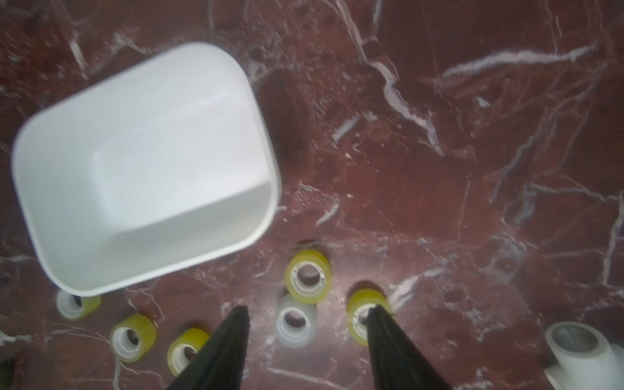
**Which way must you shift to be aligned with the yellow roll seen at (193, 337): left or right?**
I'd say left.

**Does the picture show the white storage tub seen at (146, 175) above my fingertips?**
Yes.

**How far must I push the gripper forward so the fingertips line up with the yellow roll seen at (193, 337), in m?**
Something like 0.093 m.

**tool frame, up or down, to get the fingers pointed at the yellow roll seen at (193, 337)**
Move down.

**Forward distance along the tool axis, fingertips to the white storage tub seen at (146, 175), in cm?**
17.6 cm along the approach axis.

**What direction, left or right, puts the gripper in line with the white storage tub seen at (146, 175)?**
Left, that's it.

